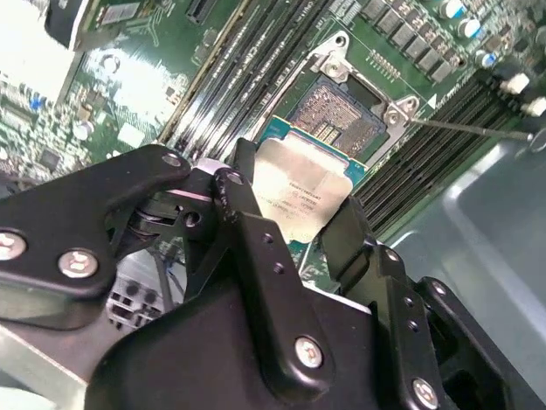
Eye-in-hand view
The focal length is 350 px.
Give the depth of the surface at x=431, y=369 relative to the camera. Answer: 7.5 centimetres
Give the depth of the socket located at x=338, y=118 relative to the camera. Answer: 20.3 centimetres
Give the depth of the cpu located at x=299, y=191 relative to the camera. Answer: 14.6 centimetres
Give the depth of the surface at x=473, y=258 relative to the camera. Answer: 19.5 centimetres
